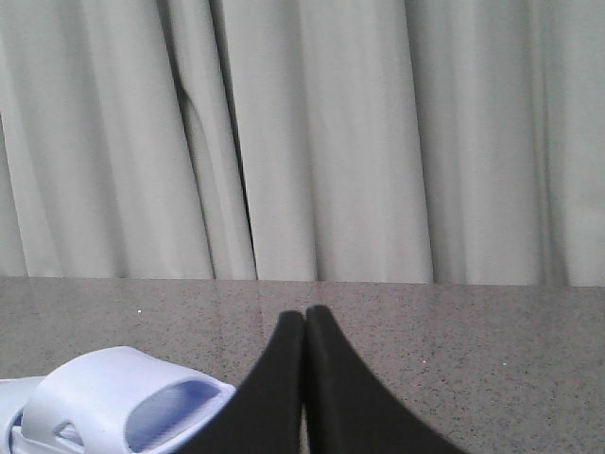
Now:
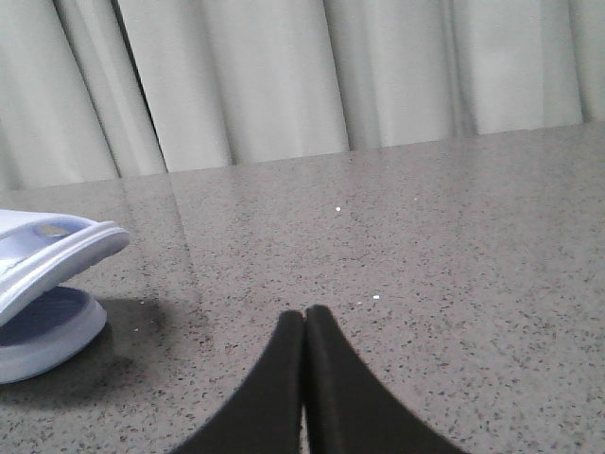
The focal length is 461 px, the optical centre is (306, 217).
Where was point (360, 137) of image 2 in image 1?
[445, 270]
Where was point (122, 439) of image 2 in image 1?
out of view
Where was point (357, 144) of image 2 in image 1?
[442, 276]
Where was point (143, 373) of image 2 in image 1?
out of view
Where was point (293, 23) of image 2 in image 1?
[390, 164]
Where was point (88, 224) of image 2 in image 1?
[209, 384]
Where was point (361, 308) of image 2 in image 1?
out of view
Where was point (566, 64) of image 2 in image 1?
out of view
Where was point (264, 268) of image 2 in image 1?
hidden
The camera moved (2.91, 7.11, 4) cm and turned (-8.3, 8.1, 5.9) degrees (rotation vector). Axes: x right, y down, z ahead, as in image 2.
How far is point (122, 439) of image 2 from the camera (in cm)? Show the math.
In image 1: out of view, so can't triangulate
Estimated depth ≈ 22.0 cm
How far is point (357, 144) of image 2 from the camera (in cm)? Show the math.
In image 1: (442, 276)
Lens distortion: small
With the camera's turn undone = (442, 276) rotated by (8.3, -8.1, -5.9) degrees = (375, 198)
Shift in y = 198 - 144 = 54 px
Pixels from centre = 198 - 217 = -19 px
Depth = (focal length · move down - pixels from centre · move ahead) / shift = (461 · 7.11 - (-19) · 4) / 54 = (3277.71 - (-76)) / 54 = 3353.71 / 54 = 62.1 cm
